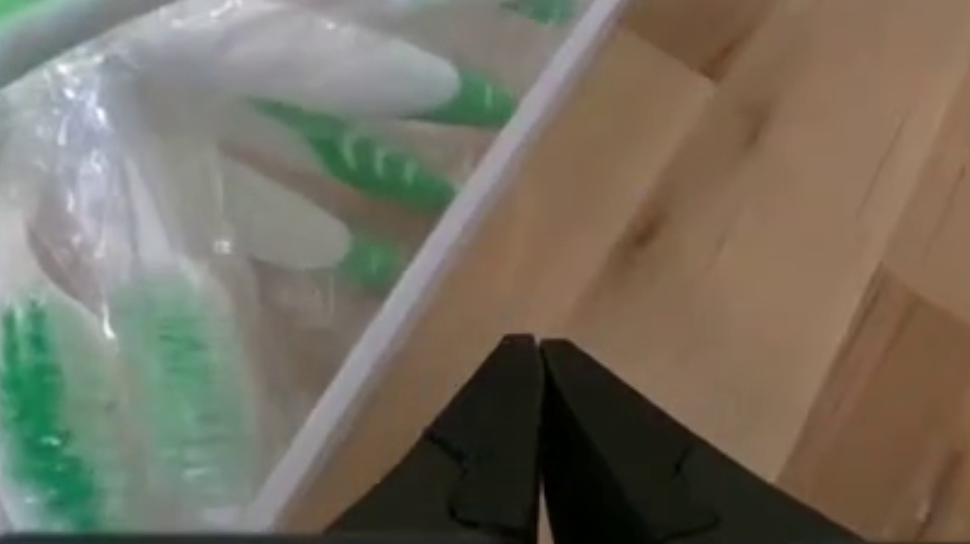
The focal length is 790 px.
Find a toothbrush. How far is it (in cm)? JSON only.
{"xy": [293, 238], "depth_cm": 13.0}
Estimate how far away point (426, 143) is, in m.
0.14
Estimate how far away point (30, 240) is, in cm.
12.3
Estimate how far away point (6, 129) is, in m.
0.13
